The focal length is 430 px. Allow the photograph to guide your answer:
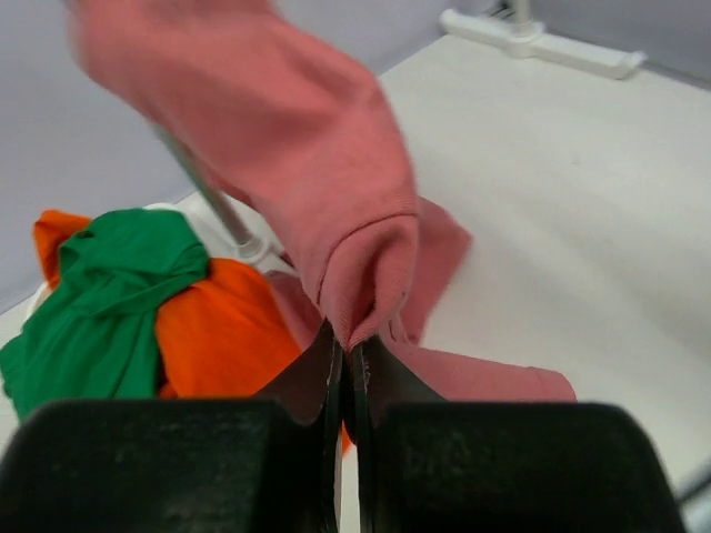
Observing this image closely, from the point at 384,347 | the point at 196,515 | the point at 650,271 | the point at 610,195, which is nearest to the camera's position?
the point at 196,515

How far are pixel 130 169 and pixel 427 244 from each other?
0.520 m

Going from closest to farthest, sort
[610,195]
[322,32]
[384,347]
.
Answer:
1. [384,347]
2. [610,195]
3. [322,32]

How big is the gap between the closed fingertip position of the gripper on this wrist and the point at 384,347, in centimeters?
4.0

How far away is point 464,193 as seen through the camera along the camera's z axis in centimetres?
54.1

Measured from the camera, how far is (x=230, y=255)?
59.4 centimetres

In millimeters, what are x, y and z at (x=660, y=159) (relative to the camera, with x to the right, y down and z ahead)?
(337, -124, 476)

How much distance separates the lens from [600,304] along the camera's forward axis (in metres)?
0.402

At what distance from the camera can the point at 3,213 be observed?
2.166 feet

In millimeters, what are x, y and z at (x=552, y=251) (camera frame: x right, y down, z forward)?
(205, -20, 452)

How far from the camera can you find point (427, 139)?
62.9cm

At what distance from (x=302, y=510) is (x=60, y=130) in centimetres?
75.3

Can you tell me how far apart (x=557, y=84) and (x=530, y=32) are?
4.32 inches

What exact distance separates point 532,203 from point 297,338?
309mm

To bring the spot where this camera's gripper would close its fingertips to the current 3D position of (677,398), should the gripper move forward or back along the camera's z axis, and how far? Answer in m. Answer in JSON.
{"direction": "forward", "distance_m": 0.189}

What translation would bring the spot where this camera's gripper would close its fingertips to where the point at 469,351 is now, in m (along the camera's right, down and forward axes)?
(0.110, 0.059, 0.269)

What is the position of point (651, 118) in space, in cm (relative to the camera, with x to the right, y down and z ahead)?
(35.4, -18.3, 51.4)

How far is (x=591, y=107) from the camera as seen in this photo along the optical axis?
55.9 cm

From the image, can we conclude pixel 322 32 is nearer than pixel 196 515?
No

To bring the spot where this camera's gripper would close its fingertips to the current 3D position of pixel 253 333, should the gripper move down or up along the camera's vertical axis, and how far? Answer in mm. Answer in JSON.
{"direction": "down", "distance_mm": 39}

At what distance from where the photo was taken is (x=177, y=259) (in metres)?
0.455

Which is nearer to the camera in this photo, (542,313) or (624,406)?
(624,406)

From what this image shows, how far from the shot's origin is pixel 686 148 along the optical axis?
0.474 m

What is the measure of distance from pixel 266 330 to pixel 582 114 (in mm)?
482

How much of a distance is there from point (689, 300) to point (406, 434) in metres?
0.451

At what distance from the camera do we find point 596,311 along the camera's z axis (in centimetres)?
40.1

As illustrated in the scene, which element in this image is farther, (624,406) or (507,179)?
(507,179)
